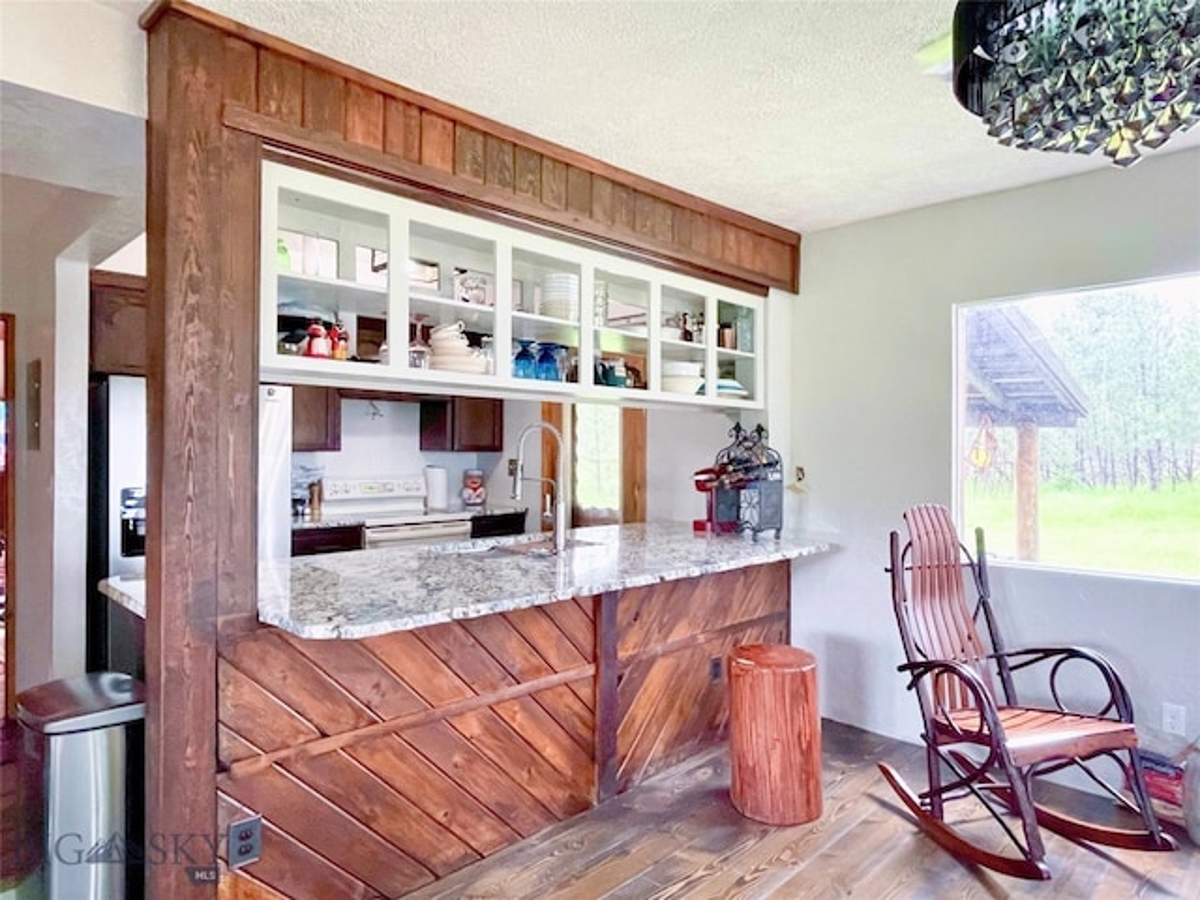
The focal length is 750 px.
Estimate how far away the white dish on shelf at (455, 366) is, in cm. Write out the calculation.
Edges: (430, 363), (487, 366)
Real size: about 20.1 cm
Size in pixels = sqrt((487 - 430)^2 + (366 - 363)^2) = 57 px
Depth = focal length * real size / size in pixels = 750 * 20.1 / 57 = 264.5 cm
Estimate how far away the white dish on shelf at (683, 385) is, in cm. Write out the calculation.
Edges: (661, 384), (702, 386)
Real size: about 18.8 cm
Size in pixels = sqrt((702 - 661)^2 + (386 - 384)^2) = 41 px
Depth = focal length * real size / size in pixels = 750 * 18.8 / 41 = 343.9 cm
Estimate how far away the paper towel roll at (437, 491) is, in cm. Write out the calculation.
Edges: (435, 466), (437, 511)
Real size: about 34.2 cm
Size in pixels = sqrt((437 - 435)^2 + (511 - 466)^2) = 45 px
Depth = focal length * real size / size in pixels = 750 * 34.2 / 45 = 570.0 cm
